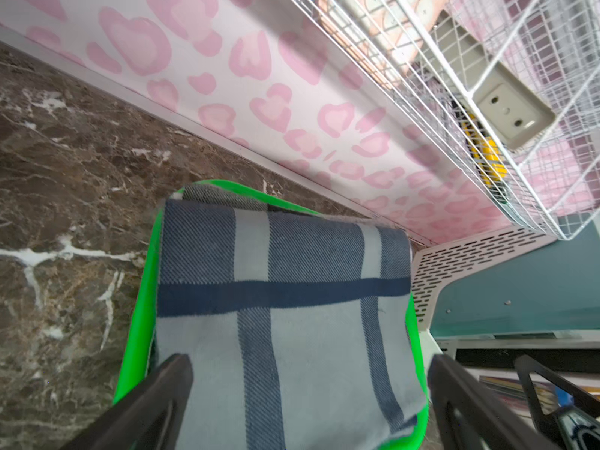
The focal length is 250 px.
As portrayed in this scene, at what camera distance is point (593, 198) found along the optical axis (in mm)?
496

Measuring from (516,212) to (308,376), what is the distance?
30.2 centimetres

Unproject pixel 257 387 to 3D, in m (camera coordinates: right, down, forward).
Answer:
(-0.032, 0.117, 0.195)

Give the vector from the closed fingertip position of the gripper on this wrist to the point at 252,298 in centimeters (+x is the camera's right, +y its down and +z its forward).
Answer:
(-4.3, 0.7, 11.5)

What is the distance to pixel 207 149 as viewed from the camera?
38.0cm

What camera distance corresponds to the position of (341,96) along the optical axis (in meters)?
0.346

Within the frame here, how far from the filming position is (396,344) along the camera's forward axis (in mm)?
311

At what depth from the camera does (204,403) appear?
0.544ft

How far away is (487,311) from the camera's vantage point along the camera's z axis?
366 millimetres

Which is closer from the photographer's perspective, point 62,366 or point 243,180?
point 62,366

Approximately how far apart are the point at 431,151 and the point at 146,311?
1.486ft

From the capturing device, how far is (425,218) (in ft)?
2.035

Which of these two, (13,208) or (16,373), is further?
(13,208)

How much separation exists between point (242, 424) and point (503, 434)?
0.172m

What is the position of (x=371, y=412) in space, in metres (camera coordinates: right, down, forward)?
(0.072, 0.176, 0.251)

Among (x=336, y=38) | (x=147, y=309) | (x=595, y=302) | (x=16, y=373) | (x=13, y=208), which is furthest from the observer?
(x=595, y=302)

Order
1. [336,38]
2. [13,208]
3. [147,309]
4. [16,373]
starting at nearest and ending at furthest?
[336,38] < [147,309] < [16,373] < [13,208]

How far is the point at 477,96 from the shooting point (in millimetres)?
188

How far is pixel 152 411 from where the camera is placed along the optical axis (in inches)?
2.85

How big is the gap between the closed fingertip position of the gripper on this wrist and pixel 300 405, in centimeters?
15.5

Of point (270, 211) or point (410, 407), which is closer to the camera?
point (270, 211)

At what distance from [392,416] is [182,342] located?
22.7 centimetres

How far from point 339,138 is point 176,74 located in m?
0.240

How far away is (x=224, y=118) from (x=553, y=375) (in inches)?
18.92

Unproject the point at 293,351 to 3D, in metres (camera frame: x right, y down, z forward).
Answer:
(-0.006, 0.106, 0.227)

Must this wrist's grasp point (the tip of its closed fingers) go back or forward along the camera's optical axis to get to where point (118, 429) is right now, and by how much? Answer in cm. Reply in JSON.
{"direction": "back", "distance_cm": 3.4}

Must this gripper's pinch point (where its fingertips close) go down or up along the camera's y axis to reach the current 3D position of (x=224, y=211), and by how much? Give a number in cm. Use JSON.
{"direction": "up", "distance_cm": 6.0}
